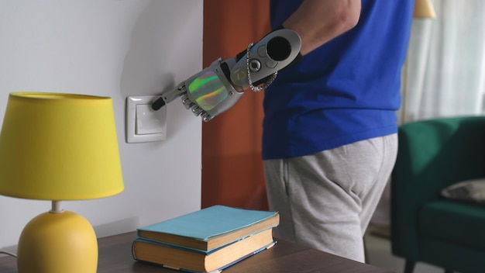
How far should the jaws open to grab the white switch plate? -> Roughly 0.08 metres.
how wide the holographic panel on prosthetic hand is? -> Roughly 0.06 metres.
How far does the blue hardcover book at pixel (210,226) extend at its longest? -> Roughly 0.22 metres.
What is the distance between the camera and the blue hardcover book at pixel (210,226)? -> Roughly 1.62 metres.
